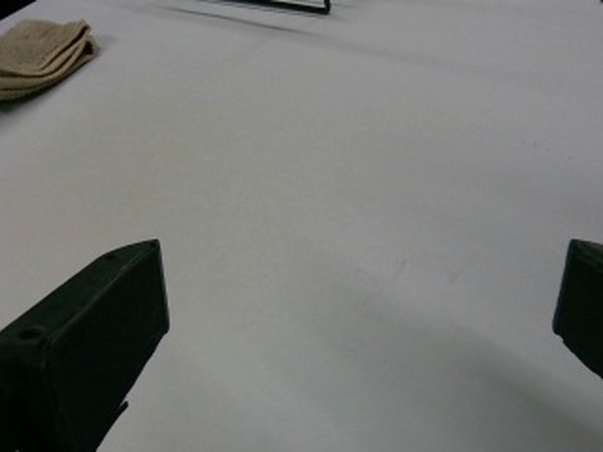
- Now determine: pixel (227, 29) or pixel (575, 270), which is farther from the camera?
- pixel (227, 29)
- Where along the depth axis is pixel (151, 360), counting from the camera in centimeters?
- 15.9 cm
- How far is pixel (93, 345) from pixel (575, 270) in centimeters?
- 9.2 cm
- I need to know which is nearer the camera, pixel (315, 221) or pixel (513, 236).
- pixel (513, 236)
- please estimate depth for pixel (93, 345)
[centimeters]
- 6.9 cm
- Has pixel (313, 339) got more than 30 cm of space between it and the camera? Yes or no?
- no
